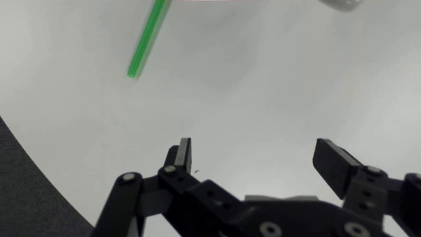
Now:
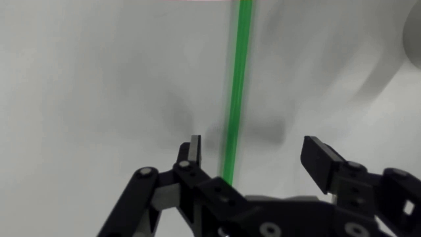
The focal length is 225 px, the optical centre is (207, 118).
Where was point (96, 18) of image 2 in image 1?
out of view
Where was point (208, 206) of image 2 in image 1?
on the gripper
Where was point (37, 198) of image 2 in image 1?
[24, 25]
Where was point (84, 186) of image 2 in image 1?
[52, 22]
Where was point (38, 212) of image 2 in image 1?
[25, 37]
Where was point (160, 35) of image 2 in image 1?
out of view
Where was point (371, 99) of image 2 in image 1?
out of view
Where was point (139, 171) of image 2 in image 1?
on the gripper
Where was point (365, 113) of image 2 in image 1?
out of view
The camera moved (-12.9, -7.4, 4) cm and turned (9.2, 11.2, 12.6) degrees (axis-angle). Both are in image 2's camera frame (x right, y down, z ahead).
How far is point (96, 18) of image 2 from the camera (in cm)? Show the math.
Same point in image 1: out of view, so can't triangulate
Depth ≈ 14.4 cm
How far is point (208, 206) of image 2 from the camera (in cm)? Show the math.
Same point in image 1: it moves with the camera, so can't triangulate
Depth ≈ 8.6 cm
